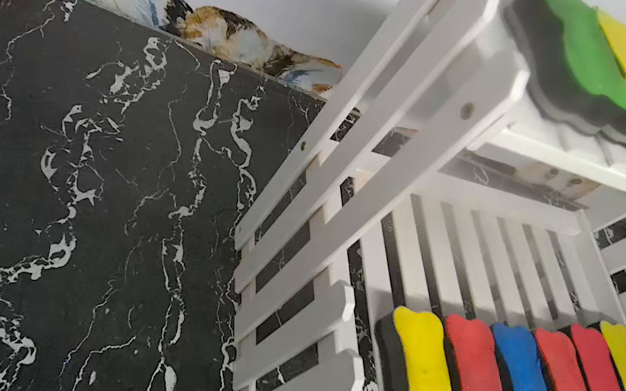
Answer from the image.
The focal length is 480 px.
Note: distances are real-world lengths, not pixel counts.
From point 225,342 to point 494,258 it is 22.3 cm.
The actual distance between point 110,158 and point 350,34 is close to 29.7 cm.
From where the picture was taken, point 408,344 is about 27.2 cm away.
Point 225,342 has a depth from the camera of 38.1 cm.
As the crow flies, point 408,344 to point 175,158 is 27.6 cm.
